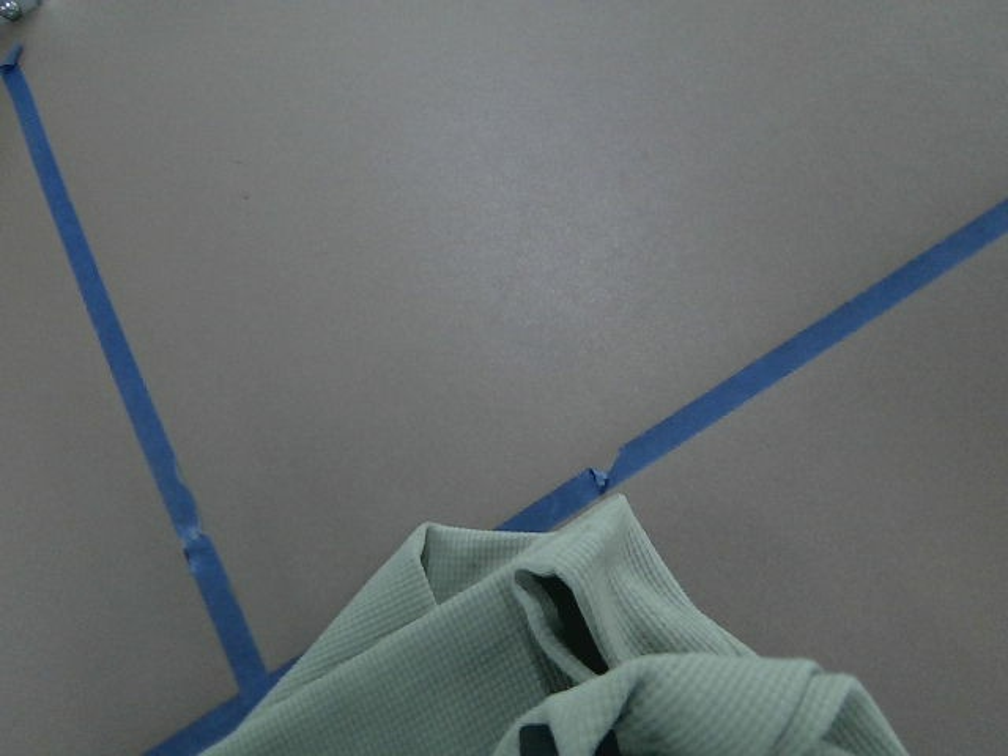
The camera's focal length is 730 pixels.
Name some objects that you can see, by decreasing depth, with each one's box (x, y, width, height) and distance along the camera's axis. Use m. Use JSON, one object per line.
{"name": "blue tape", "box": [498, 200, 510, 332], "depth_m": 0.238}
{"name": "blue tape", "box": [0, 46, 268, 655], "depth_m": 0.228}

